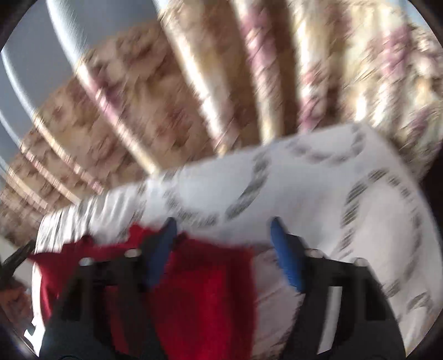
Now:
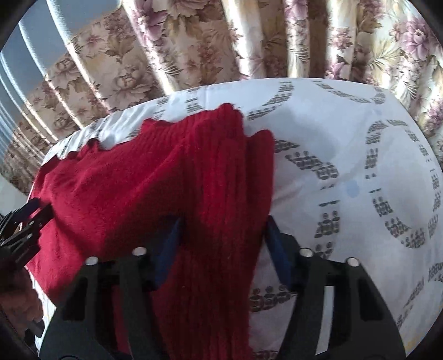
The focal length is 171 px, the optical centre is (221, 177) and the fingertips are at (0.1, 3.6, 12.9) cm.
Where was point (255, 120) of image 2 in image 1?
[235, 218]
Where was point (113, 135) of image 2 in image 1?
[104, 231]
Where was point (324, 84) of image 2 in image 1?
[301, 146]
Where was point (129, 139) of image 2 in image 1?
[121, 239]
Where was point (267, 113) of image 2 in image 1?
[246, 208]
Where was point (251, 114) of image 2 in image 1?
[231, 210]
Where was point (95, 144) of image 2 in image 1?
[89, 240]
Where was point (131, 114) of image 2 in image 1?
[114, 205]
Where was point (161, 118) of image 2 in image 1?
[145, 222]
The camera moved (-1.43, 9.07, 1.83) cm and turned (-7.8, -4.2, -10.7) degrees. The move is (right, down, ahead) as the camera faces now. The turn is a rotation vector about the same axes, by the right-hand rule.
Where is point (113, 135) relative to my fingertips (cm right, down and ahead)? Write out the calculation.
Same point in image 1: (104, 231)
Lens distortion: too large to triangulate
Estimated depth: about 24.1 cm
Right of the camera: about -18.4 cm
Down from the camera: about -7.1 cm
From the fingertips = (right, down, depth) - fingertips = (-18.4, -7.1, 24.1) - (0.1, 3.6, 12.9) = (-18.5, -10.7, 11.2) cm
Between the fingers? no
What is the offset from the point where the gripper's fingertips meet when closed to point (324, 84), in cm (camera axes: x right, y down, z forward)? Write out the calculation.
Same point in image 1: (301, 146)
Lens distortion: too large to triangulate
Estimated depth: about 19.9 cm
Right of the camera: about 15.7 cm
Down from the camera: about -14.3 cm
From the fingertips = (right, down, depth) - fingertips = (15.7, -14.3, 19.9) - (0.1, 3.6, 12.9) = (15.6, -17.9, 7.0) cm
Between the fingers? no
